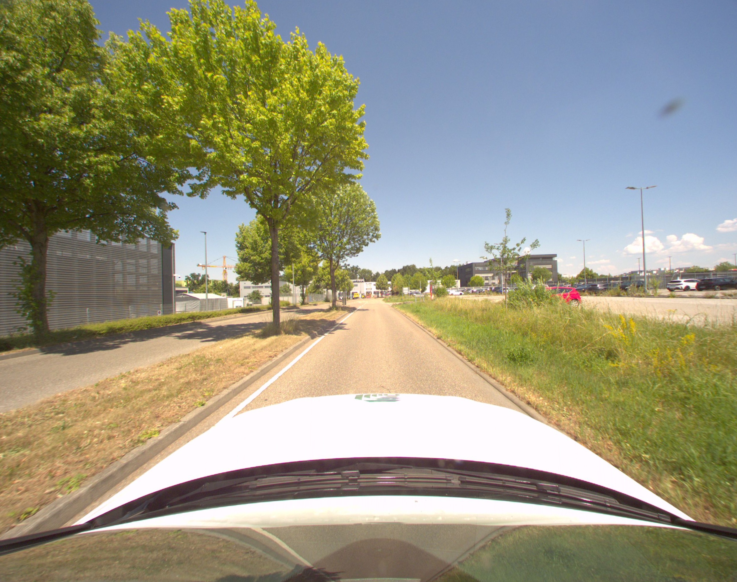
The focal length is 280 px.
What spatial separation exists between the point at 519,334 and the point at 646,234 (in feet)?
92.2

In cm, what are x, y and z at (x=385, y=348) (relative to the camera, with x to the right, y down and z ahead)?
(32, 157, 741)

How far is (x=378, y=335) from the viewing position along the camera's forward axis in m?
9.72

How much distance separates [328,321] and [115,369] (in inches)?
344

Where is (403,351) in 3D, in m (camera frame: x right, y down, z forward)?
(0.79, 1.59, 7.18)

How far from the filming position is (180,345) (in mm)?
8219

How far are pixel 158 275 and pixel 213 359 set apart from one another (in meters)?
27.4

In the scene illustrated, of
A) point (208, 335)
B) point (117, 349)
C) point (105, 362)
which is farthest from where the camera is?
point (208, 335)

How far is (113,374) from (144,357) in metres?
1.65

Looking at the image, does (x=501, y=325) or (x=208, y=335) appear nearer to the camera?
(x=501, y=325)

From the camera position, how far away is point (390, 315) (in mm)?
19200

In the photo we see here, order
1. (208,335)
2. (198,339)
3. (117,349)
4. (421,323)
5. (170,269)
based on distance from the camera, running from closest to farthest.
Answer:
1. (117,349)
2. (198,339)
3. (208,335)
4. (421,323)
5. (170,269)

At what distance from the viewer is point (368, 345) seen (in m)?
7.81

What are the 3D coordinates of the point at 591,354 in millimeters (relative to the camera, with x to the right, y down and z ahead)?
(3886, 1153, 4927)

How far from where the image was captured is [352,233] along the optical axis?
19929mm

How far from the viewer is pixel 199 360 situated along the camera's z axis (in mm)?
5881

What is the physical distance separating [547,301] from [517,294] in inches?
70.4

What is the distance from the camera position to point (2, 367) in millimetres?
5986

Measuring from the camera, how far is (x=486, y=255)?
12.6 metres

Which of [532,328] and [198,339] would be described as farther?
[198,339]

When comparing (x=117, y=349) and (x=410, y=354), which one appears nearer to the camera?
(x=410, y=354)

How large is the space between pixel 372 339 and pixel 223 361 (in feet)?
14.4

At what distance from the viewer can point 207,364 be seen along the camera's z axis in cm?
562
